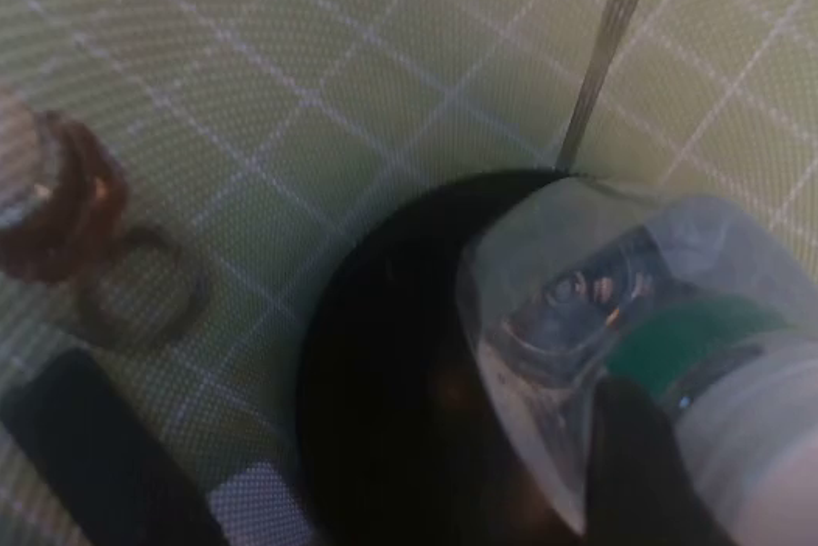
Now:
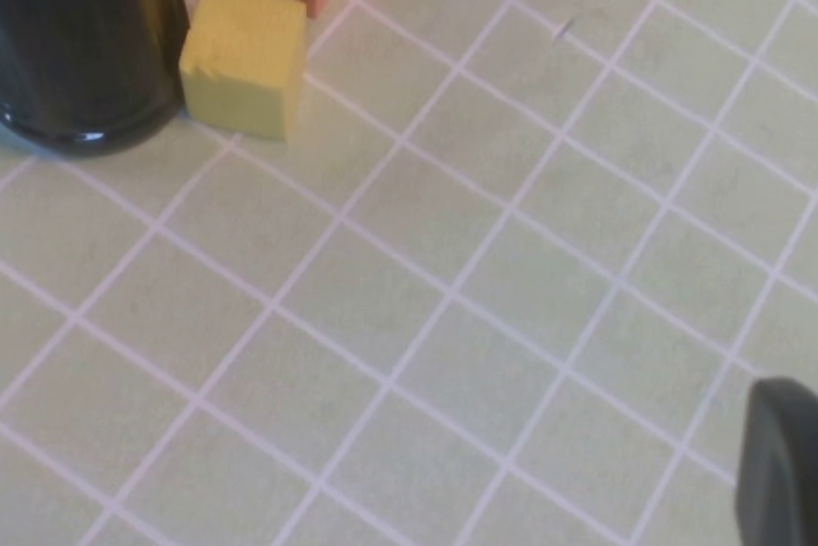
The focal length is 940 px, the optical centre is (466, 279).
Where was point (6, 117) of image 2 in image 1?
out of view
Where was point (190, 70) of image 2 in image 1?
out of view
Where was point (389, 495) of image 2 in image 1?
out of view
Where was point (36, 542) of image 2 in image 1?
out of view
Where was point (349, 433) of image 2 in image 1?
out of view
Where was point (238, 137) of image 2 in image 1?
out of view
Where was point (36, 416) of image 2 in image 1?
out of view
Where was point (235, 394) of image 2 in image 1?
out of view
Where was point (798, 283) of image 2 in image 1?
out of view
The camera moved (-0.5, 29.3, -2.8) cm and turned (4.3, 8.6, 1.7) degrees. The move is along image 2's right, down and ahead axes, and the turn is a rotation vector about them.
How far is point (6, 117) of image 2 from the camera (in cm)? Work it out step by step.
Match in image 1: out of view, so can't triangulate
Depth by eye ~ 31.9 cm
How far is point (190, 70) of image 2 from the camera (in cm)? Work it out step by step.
Match in image 1: out of view, so can't triangulate
Depth by eye ~ 31.8 cm
